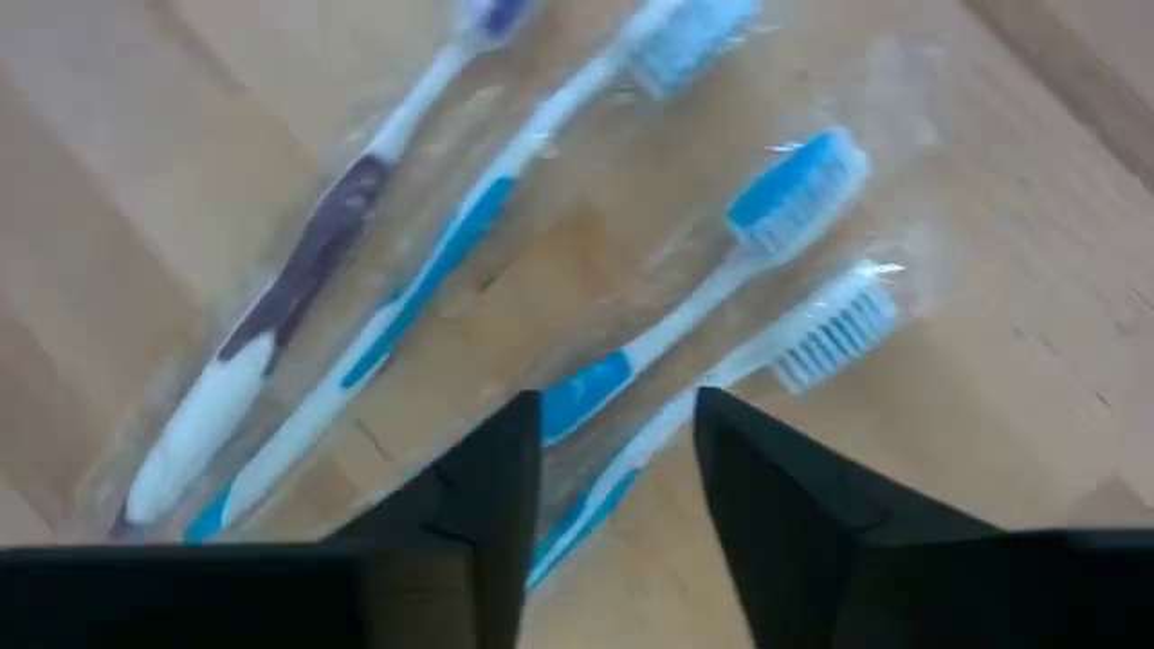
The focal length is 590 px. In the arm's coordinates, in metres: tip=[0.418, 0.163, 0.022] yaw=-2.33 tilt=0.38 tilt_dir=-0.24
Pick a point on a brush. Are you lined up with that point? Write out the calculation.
Brush: at (835, 327)
Where the gripper would land: (640, 400)
Error right in the image ≈ 0.040 m
Error up in the image ≈ 0.017 m
Image right, in the arm's axes = (cos(yaw), sin(yaw)) = (cos(-2.33), sin(-2.33)) = (-0.688, -0.725)
Image up, in the arm's axes = (-sin(yaw), cos(yaw)) = (0.725, -0.688)
Move = error right × image right + error up × image up = 0.040 × (-0.688, -0.725) + 0.017 × (0.725, -0.688) = (-0.015, -0.041) m
Target = tip + move = (0.418, 0.163) + (-0.015, -0.041) = (0.403, 0.122) m
Distance to move = √((-0.015)² + (-0.041)²) = 0.044 m
Lined up (within 0.02 m)? 0.044 ≥ 0.02, so no
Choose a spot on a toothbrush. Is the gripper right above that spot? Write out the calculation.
Toothbrush: at (675, 35)
Where the gripper would land: (640, 400)
Error right in the image ≈ 0.007 m
Error up in the image ≈ 0.078 m
Image right, in the arm's axes = (cos(yaw), sin(yaw)) = (cos(-2.33), sin(-2.33)) = (-0.688, -0.725)
Image up, in the arm's axes = (-sin(yaw), cos(yaw)) = (0.725, -0.688)
Move = error right × image right + error up × image up = 0.007 × (-0.688, -0.725) + 0.078 × (0.725, -0.688) = (0.052, -0.059) m
Target = tip + move = (0.418, 0.163) + (0.052, -0.059) = (0.470, 0.104) m
Distance to move = √(0.052² + (-0.059)²) = 0.079 m
Lined up (within 0.02 m)? 0.079 ≥ 0.02, so no
